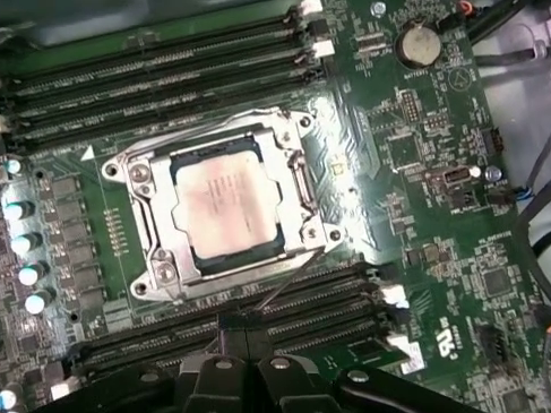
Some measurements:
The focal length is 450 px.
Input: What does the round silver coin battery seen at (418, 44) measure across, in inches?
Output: 0.9 in.
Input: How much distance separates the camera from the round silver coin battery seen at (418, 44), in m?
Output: 0.219 m.
